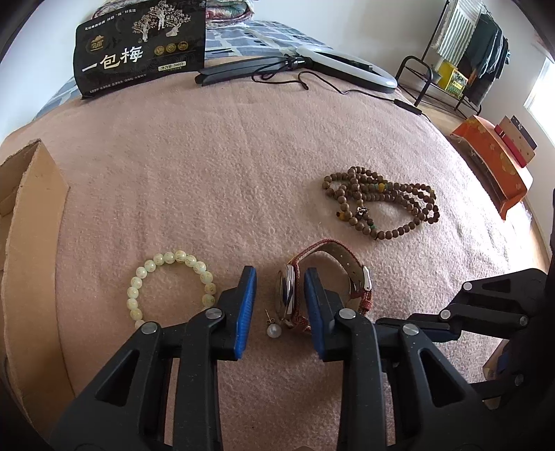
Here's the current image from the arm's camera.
The spot at (154, 90) or the spot at (178, 210): which one is nearer the camera?
The spot at (178, 210)
The spot at (405, 144) or the spot at (259, 340): which one is nearer the camera?
The spot at (259, 340)
The spot at (161, 100) or the spot at (353, 88): which one is nearer the camera?
The spot at (161, 100)
How far away does the spot at (211, 256) sit from the point where this was shot? Use cm.
Approximately 13.0 cm
Estimate, in the real 3D scene, the distance from the spot at (161, 100) to the spot at (211, 256). Use cm.
Approximately 22.8 cm
